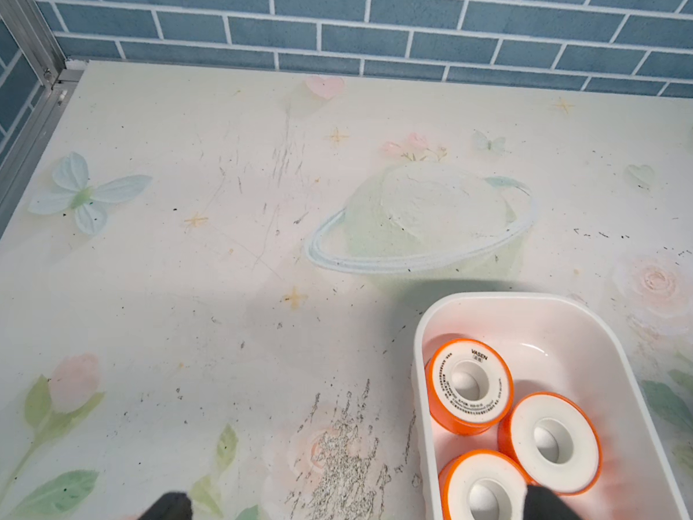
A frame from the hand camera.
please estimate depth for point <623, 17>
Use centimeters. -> 53.1cm
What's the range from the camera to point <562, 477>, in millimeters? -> 286mm
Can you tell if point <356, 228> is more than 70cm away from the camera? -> no
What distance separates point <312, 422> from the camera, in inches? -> 12.7in
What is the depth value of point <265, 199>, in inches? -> 17.4in
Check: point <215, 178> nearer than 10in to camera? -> no
